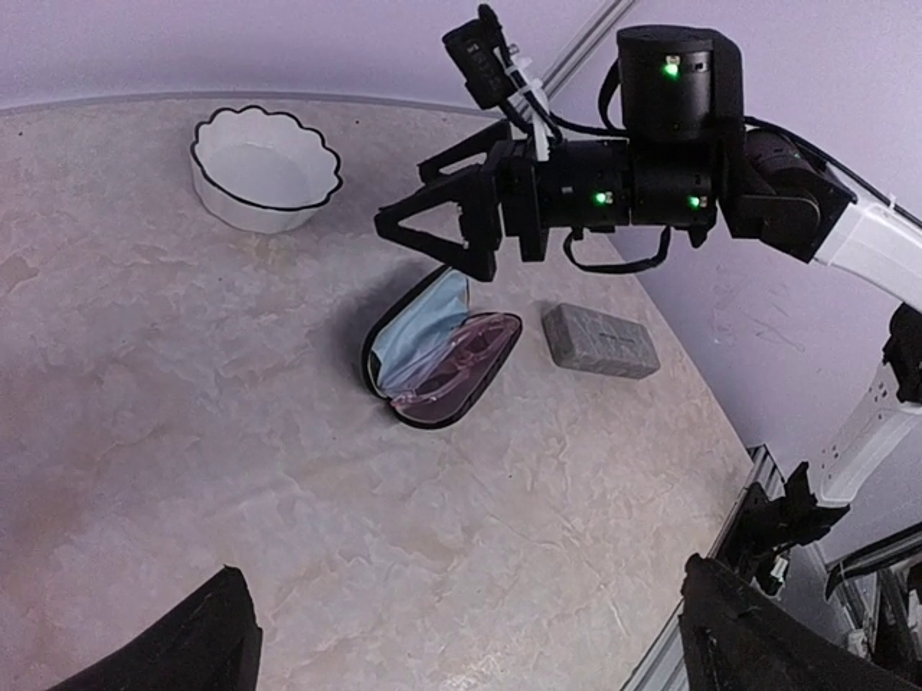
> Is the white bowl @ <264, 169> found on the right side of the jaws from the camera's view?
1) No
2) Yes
1
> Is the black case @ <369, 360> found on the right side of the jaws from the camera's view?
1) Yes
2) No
2
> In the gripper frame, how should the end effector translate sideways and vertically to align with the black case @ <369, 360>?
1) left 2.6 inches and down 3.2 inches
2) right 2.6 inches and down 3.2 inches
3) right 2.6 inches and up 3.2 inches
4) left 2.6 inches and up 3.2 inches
1
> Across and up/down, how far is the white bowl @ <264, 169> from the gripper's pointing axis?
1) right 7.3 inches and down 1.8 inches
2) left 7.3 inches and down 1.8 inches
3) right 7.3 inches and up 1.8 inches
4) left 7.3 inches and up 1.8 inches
4
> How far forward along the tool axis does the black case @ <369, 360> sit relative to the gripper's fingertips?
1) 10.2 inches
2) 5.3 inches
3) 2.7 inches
1
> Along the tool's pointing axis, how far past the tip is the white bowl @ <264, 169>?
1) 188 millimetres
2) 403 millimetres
2
